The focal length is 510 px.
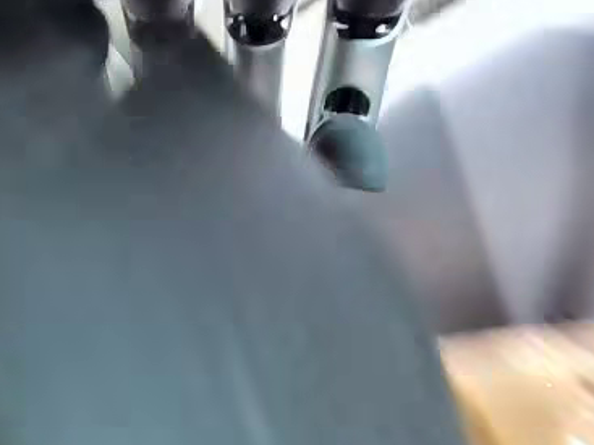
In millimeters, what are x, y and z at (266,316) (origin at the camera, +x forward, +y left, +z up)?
(87, 5, -16)

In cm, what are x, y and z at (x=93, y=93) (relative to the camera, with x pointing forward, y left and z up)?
(6.4, 2.7, 1.7)

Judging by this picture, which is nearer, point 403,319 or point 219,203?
point 219,203

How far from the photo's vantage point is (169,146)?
8.3 cm

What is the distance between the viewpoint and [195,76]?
0.09m

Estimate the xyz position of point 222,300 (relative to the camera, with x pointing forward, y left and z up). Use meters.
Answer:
(0.082, 0.012, -0.013)

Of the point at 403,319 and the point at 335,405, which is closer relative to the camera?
the point at 335,405

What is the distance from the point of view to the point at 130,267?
74 millimetres

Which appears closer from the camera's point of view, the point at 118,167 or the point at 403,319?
the point at 118,167

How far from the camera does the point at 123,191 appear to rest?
77mm

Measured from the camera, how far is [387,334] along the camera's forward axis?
106 millimetres

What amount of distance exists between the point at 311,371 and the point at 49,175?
0.05 meters

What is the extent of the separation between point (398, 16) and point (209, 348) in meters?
0.07

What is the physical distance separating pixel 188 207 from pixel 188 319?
1.9 centimetres

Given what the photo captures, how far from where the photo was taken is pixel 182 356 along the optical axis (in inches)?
2.92

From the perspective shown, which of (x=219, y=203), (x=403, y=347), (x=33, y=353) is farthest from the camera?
(x=403, y=347)

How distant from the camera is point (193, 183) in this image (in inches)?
3.33

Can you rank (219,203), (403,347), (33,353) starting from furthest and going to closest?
1. (403,347)
2. (219,203)
3. (33,353)

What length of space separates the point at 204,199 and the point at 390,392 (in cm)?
5.2

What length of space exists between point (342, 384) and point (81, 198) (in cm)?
5.6

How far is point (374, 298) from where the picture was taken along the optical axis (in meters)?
0.11

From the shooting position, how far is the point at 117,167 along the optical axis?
7.7 centimetres
